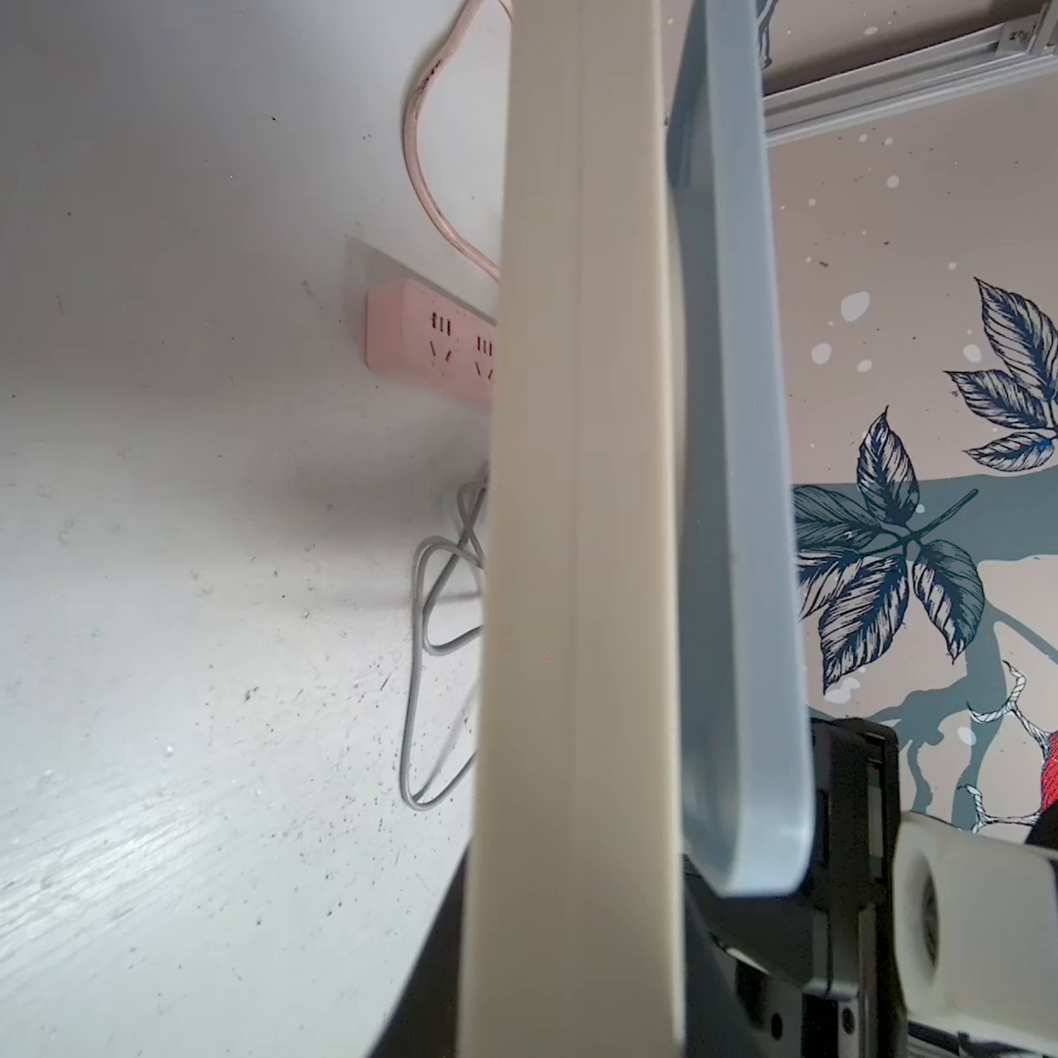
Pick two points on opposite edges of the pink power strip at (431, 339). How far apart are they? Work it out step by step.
True size ≈ 4.9 cm
Endpoints: (418, 383), (445, 298)
Size in pixels = √((445 − 418)² + (383 − 298)²) = 89 px
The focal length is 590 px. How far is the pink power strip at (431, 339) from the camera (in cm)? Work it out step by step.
Depth = focal length × true size / size in pixels = 590 × 4.9 / 89 = 32.5 cm
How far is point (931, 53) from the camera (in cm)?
64.7
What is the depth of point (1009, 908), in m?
0.113
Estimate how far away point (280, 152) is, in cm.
26.2
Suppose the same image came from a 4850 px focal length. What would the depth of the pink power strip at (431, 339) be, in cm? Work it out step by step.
Depth = focal length × true size / size in pixels = 4850 × 4.9 / 89 = 267.0 cm
